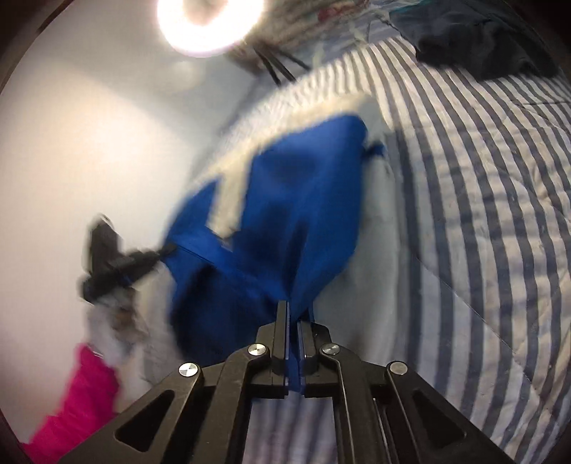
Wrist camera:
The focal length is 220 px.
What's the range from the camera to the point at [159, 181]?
The depth is 23.4 in.
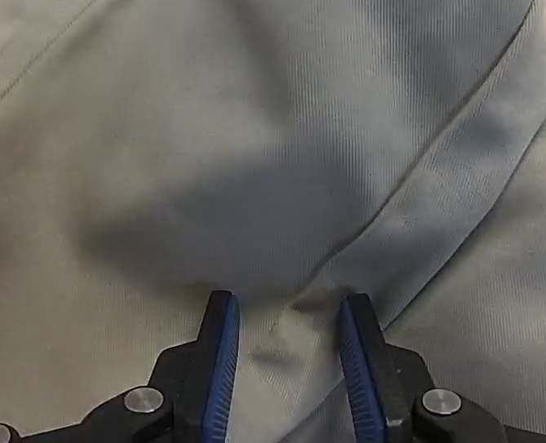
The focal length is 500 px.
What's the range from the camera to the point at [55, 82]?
The depth is 4.8 in.
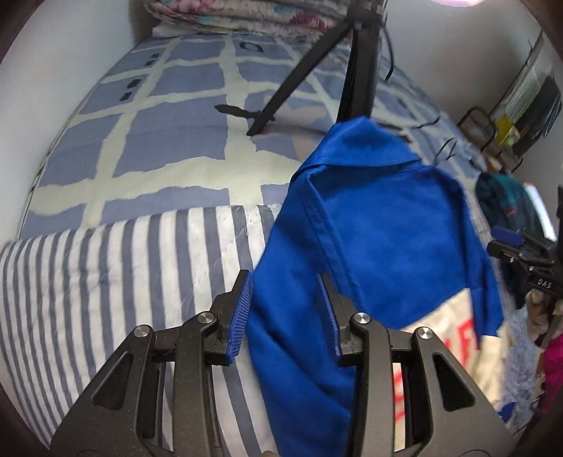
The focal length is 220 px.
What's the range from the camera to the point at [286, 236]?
The depth is 5.9 in.
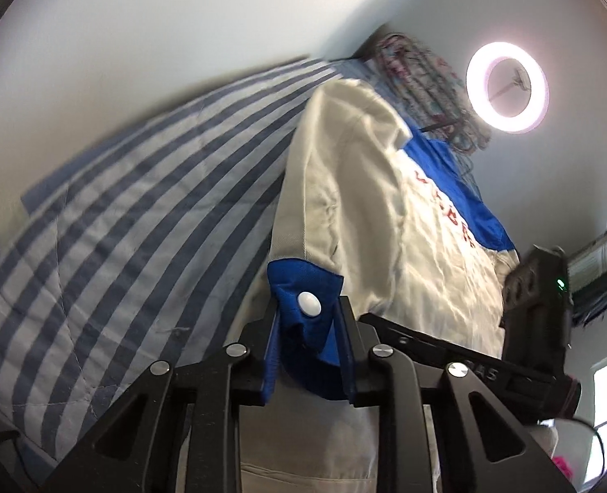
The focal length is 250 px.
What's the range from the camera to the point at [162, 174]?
The depth is 5.9 in.
